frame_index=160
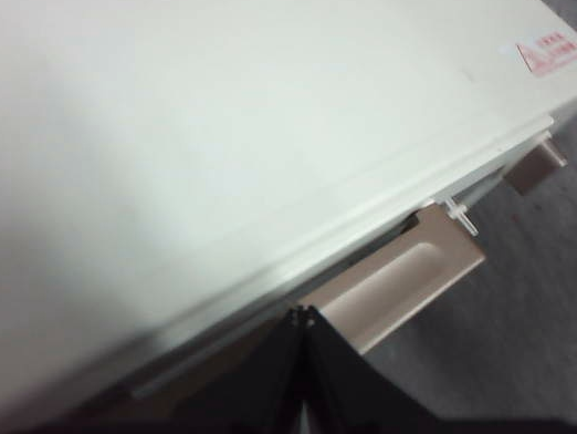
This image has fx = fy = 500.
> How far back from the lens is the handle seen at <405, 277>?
About 0.154 metres.
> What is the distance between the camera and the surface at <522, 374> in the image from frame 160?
About 0.378 metres.
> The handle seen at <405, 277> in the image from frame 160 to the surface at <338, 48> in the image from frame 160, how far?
About 0.089 metres.
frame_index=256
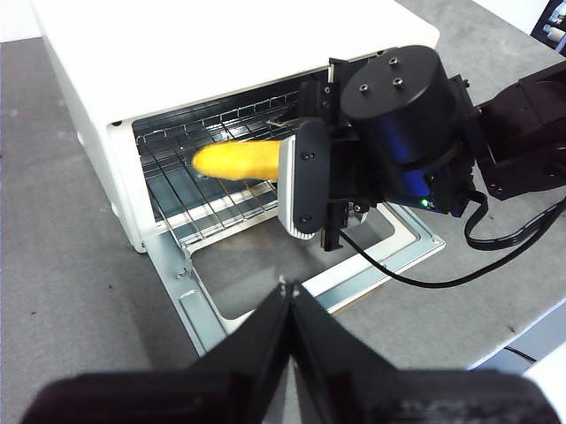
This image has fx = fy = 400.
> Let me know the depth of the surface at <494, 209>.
About 0.557 metres.
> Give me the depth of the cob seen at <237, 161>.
About 0.362 metres.
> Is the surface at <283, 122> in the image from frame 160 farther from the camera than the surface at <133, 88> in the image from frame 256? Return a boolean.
False
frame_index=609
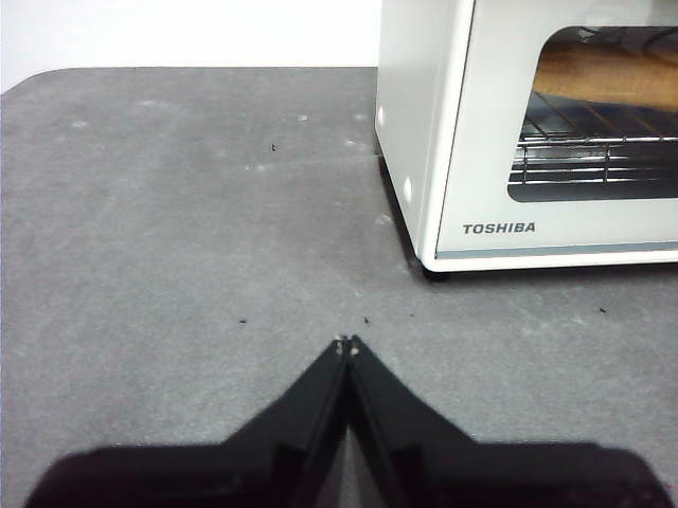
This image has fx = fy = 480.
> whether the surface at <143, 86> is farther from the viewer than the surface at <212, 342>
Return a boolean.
True
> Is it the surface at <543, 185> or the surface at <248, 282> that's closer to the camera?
The surface at <543, 185>.
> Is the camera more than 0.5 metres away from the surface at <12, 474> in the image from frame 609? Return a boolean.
False
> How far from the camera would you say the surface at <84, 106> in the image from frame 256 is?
About 0.300 metres.
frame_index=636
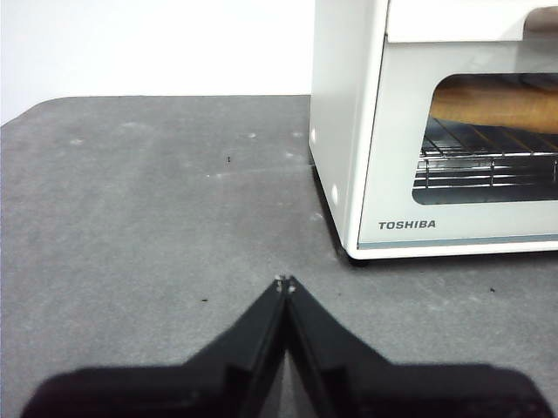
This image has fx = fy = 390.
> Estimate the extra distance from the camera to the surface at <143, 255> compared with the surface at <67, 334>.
About 0.069 metres.
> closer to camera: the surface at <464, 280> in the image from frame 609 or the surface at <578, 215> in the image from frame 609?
The surface at <578, 215> in the image from frame 609.
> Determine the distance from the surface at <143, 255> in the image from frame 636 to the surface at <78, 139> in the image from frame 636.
About 0.287 metres.
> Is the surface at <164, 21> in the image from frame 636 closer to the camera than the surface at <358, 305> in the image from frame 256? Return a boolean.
False
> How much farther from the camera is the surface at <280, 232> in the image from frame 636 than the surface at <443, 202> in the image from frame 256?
0.098 metres.
